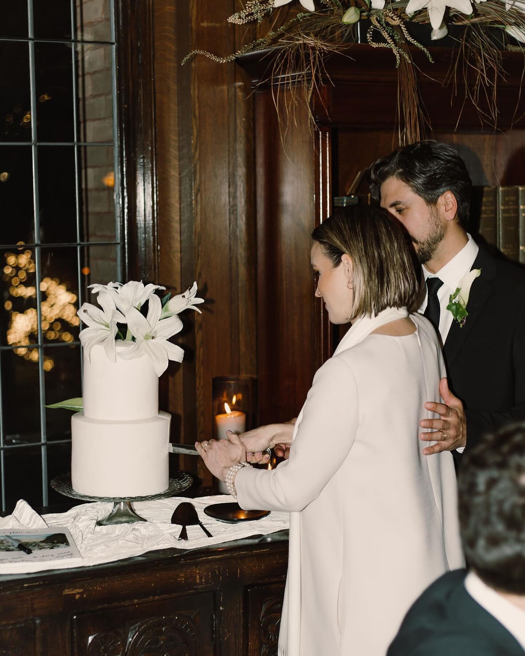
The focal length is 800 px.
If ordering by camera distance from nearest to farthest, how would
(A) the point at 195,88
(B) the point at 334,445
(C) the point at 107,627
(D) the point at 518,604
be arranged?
(D) the point at 518,604
(B) the point at 334,445
(C) the point at 107,627
(A) the point at 195,88

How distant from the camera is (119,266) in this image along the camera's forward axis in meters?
3.18

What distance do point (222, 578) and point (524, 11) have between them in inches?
88.2

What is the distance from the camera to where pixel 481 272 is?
2.17 metres

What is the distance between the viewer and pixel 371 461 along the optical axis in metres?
1.61

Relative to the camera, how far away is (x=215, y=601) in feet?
6.50

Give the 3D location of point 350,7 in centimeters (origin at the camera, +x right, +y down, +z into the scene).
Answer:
(31, -111, 277)

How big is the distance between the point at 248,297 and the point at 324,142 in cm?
73

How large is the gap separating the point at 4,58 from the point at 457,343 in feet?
6.56

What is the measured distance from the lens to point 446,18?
279cm

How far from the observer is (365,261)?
1.69 m

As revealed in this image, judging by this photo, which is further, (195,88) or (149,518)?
(195,88)

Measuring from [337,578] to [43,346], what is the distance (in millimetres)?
1858

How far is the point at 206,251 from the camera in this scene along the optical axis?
3094 millimetres

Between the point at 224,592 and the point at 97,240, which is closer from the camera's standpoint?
the point at 224,592

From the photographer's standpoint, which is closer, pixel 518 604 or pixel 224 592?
pixel 518 604

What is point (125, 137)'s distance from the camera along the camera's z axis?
3082mm

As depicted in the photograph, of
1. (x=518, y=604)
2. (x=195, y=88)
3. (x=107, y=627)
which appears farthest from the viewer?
(x=195, y=88)

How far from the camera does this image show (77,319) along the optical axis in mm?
3199

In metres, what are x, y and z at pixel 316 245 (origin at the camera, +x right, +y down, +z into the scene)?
(0.12, -0.18, 1.76)

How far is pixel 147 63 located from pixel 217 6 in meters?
0.34

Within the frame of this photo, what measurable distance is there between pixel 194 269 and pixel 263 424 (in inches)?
25.7

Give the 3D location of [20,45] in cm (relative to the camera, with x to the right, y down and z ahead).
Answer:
(-91, -106, 300)
